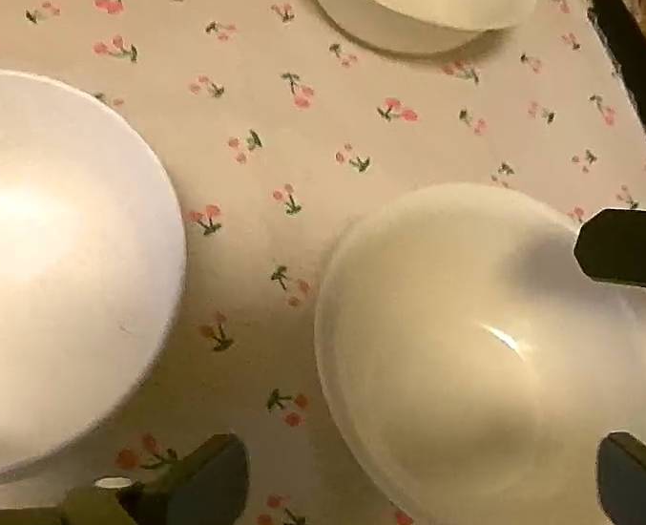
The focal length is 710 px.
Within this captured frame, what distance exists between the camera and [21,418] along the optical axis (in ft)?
0.616

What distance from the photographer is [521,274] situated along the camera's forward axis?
23.2 centimetres

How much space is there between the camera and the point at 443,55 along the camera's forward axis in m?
0.320

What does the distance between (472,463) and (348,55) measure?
17.9 cm

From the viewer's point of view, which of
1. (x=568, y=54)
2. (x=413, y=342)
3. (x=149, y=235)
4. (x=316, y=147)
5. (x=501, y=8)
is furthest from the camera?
(x=568, y=54)

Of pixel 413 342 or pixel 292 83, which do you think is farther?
pixel 292 83

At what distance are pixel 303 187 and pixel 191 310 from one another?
0.213ft

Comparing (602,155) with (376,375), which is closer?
(376,375)

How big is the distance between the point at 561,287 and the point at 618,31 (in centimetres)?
46.0

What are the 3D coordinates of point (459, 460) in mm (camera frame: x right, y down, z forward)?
(43, 63, 218)

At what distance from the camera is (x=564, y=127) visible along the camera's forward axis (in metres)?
0.316

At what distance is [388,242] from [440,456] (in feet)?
0.229

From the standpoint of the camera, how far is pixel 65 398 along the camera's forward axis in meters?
0.194

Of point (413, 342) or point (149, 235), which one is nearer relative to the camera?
point (149, 235)

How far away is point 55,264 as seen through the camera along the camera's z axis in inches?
8.27

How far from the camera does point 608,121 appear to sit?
1.064 feet

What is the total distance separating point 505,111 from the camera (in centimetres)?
31.2

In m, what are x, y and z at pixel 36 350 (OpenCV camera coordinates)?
(-0.086, 0.025, 0.199)

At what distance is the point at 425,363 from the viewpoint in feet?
0.763

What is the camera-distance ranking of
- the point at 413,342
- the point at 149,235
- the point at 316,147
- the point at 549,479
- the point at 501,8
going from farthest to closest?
the point at 501,8
the point at 316,147
the point at 413,342
the point at 549,479
the point at 149,235

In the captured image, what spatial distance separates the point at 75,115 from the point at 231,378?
9.1 cm

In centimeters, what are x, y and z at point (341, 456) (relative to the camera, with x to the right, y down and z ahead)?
(0.5, 5.8, 20.9)

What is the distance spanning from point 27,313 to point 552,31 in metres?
0.291
